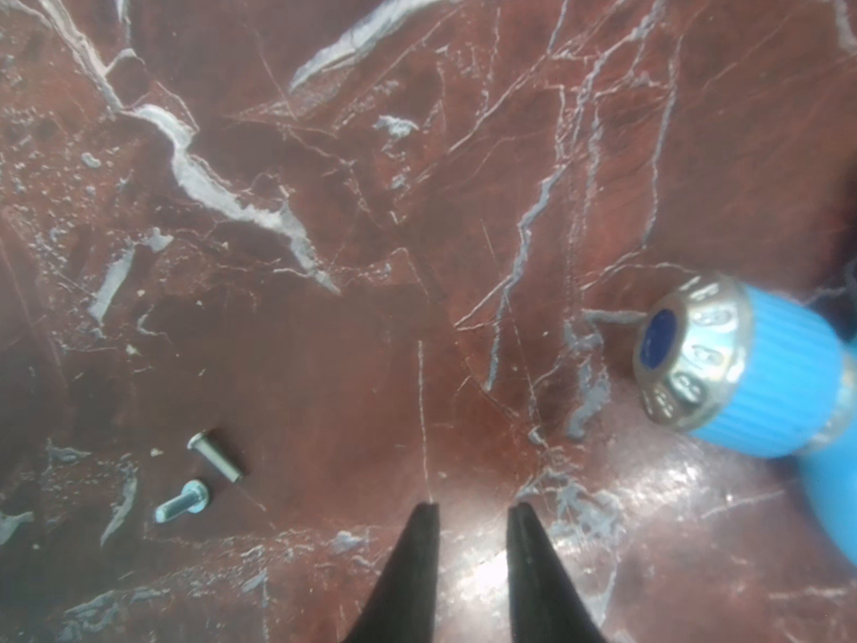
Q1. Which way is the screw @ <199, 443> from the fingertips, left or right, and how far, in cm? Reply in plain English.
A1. Looks like 10.4cm to the left.

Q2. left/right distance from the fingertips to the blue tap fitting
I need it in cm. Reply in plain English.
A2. Maybe 5.7cm to the right.

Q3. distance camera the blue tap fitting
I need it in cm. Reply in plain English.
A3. Maybe 7.6cm.

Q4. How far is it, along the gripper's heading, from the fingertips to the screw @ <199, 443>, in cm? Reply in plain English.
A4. That'd be 4.0cm.

